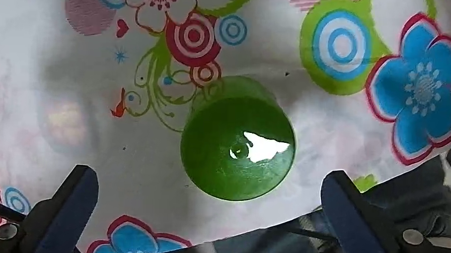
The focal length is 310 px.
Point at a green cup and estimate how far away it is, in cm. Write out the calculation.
Position in the image: (238, 137)
Edges: (186, 172), (282, 110)
Size in the image = sqrt((282 - 186)^2 + (172 - 110)^2) = 114 px
Actual size: about 4.9 cm
Distance from the camera = focal length * actual size / size in the image = 310 * 4.9 / 114 = 13.3 cm
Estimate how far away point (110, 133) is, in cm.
17.7
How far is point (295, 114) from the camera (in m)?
0.168
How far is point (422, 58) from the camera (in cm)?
15.9
